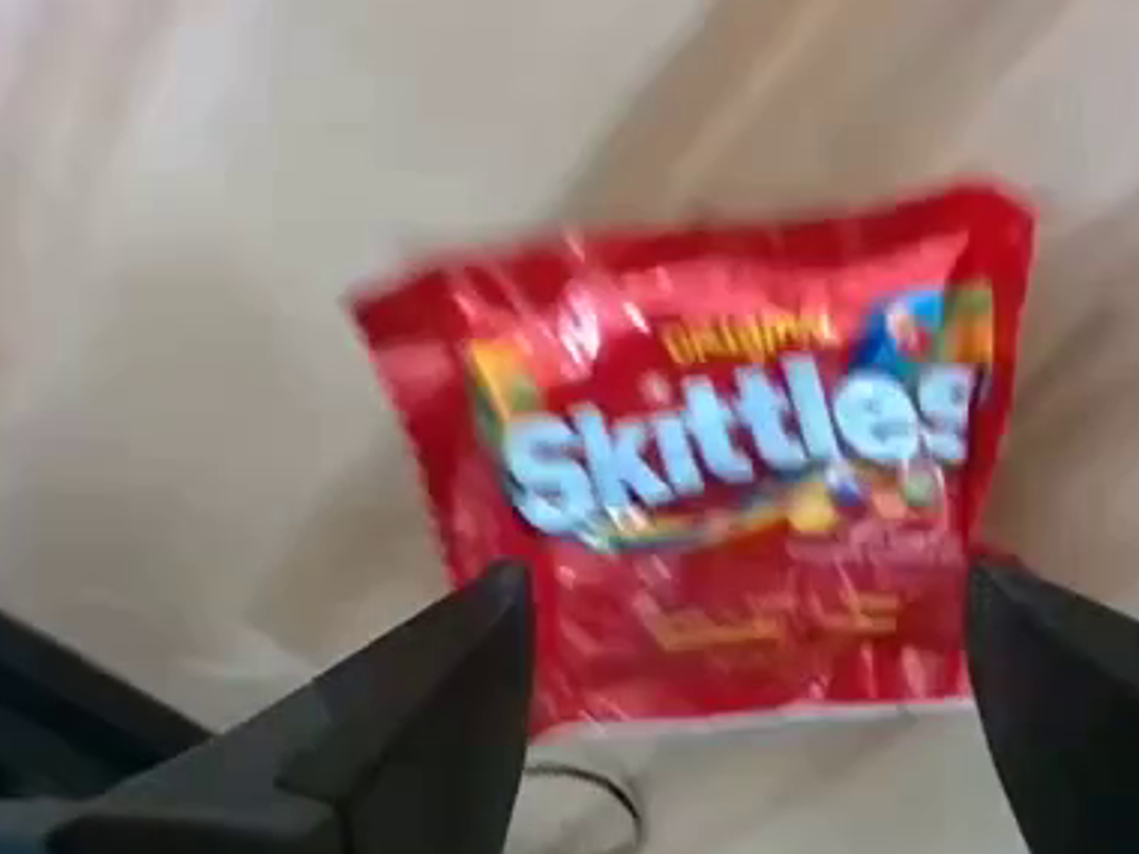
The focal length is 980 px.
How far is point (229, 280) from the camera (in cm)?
12.2
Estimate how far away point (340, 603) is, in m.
0.152
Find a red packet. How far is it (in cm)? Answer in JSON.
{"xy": [699, 397], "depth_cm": 10.9}
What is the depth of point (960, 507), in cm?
11.3
